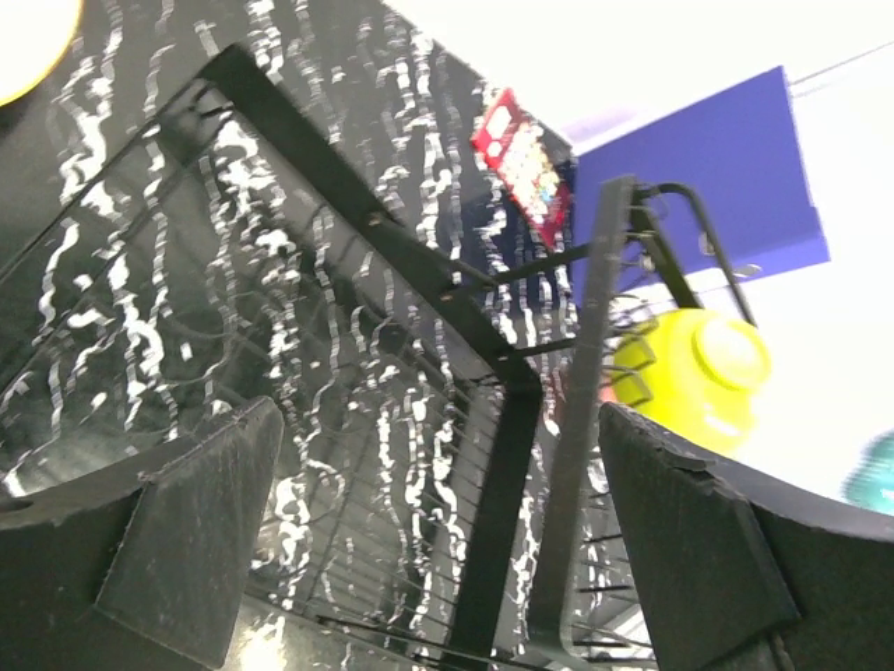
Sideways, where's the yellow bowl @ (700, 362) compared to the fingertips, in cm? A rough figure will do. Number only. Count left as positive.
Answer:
-15
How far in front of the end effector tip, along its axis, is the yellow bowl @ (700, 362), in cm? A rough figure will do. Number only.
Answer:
12
